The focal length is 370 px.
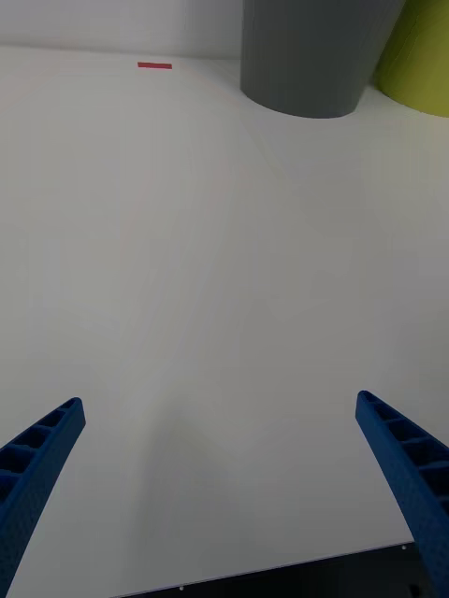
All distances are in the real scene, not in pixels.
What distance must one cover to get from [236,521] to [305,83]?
429mm

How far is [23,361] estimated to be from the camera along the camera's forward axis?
204 mm

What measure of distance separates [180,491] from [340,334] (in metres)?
0.134

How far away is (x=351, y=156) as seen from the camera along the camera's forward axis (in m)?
0.386

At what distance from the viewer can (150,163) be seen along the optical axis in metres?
0.342

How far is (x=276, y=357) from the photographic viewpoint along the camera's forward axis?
0.220 meters

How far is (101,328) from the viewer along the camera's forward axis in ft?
0.727

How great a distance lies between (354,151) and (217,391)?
320 mm

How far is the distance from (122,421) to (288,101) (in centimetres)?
40.1

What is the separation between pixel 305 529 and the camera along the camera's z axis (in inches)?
6.48

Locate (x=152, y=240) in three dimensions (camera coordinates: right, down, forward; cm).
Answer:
(-5.3, -4.5, 27.5)

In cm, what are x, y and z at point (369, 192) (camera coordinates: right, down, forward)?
(13.8, -10.3, 34.5)

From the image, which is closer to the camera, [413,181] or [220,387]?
[220,387]

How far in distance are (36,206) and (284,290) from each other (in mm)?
204

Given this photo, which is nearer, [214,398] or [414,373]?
[214,398]

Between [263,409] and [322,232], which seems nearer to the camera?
[263,409]

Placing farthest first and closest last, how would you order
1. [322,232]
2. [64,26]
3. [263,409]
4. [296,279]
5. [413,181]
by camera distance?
[64,26], [413,181], [322,232], [296,279], [263,409]

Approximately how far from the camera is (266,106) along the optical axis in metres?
0.444

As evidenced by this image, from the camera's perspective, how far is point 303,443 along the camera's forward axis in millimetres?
189

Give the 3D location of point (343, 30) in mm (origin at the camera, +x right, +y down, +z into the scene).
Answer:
(121, -272, 366)

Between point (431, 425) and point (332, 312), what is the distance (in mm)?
87

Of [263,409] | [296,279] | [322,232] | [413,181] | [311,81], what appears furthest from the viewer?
[311,81]

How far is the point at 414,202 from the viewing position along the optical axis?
342mm
